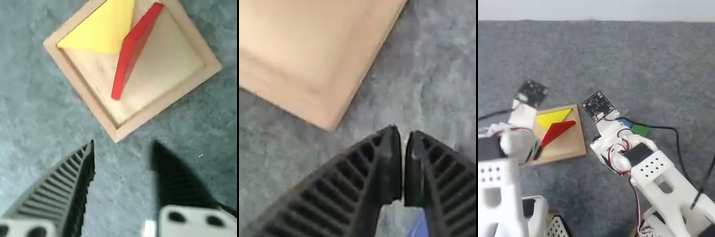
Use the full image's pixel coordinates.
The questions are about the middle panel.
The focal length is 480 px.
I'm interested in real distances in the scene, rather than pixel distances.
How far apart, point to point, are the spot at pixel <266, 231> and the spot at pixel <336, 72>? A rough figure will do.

98 millimetres.

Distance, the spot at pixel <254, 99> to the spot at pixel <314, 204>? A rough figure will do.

96 millimetres.

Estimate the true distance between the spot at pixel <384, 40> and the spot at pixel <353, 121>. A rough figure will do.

33 millimetres.

